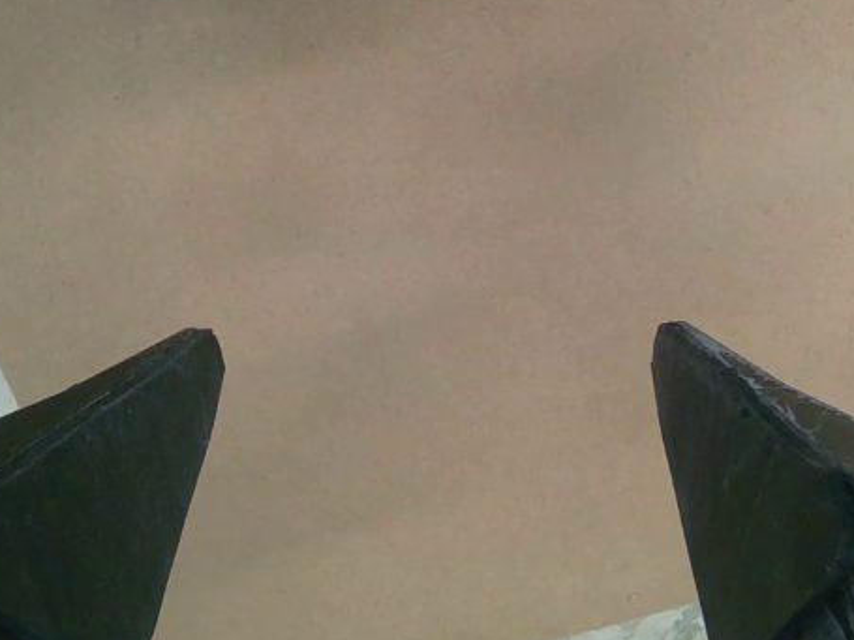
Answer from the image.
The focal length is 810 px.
- How far am I from the brown backing board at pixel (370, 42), measured at the fingertips in cm? Leave out the unit.
= 12.1
